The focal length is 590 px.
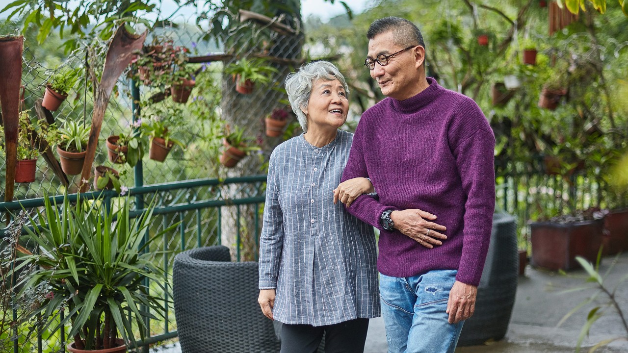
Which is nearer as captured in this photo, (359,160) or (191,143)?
(359,160)

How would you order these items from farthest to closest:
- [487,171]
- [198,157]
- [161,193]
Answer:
[198,157] > [161,193] > [487,171]

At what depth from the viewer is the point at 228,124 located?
15.3 feet

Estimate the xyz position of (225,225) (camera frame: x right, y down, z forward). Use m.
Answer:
(-0.76, 0.42, 5.05)

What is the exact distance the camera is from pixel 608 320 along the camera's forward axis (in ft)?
14.1

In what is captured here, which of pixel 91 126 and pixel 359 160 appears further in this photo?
pixel 91 126

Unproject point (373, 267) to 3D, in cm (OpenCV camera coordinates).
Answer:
(24, 37, 239)

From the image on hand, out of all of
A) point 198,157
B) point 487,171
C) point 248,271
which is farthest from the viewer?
point 198,157

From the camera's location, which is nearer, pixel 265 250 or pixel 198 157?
pixel 265 250

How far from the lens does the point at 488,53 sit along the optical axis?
18.6 feet

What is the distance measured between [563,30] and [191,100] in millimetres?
5470

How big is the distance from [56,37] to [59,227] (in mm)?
7738

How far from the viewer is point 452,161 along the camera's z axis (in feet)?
6.83

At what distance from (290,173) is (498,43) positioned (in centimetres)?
483

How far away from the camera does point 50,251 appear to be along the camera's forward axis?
2.78 m

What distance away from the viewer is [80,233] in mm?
2891

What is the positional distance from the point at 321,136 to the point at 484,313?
194 cm

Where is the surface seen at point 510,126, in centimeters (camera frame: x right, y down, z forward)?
(200, -51, 599)

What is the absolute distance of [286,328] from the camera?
238cm

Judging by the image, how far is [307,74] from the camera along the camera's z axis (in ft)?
7.87

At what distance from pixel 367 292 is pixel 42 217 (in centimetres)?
166

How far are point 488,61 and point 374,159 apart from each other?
383cm

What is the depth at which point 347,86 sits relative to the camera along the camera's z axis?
2.47 metres
